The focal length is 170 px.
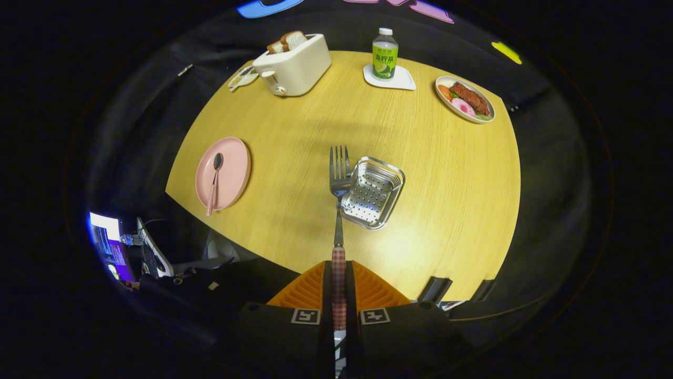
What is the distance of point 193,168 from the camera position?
1.354ft

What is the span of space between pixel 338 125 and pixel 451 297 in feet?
1.707

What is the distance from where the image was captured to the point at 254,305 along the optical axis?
65 mm

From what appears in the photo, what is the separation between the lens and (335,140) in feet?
1.139

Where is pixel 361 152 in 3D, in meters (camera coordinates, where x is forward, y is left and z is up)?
(0.335, -0.043, 0.100)

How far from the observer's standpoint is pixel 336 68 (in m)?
0.384

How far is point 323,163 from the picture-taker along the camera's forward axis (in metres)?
0.344

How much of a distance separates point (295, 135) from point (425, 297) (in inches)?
19.42

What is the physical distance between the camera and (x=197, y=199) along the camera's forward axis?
0.394 meters

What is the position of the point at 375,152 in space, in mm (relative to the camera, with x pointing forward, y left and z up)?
(330, -72, 100)

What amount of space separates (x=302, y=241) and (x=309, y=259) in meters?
0.045

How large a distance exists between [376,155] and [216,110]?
0.604 metres

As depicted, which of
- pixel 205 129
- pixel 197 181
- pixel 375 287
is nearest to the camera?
pixel 375 287

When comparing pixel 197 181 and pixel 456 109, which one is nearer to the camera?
pixel 456 109

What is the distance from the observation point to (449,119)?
1.025 feet

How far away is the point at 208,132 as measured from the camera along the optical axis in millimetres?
423

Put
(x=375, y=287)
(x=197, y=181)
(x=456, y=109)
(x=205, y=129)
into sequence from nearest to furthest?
(x=375, y=287) < (x=456, y=109) < (x=197, y=181) < (x=205, y=129)

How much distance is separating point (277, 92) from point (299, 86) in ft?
0.223

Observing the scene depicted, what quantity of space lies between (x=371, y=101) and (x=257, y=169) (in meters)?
0.327

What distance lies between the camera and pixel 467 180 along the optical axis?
29.3cm

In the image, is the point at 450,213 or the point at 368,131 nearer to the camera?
the point at 450,213

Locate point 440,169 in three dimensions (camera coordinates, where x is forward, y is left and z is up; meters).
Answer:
(0.305, -0.204, 0.062)

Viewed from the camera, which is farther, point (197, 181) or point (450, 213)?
point (197, 181)
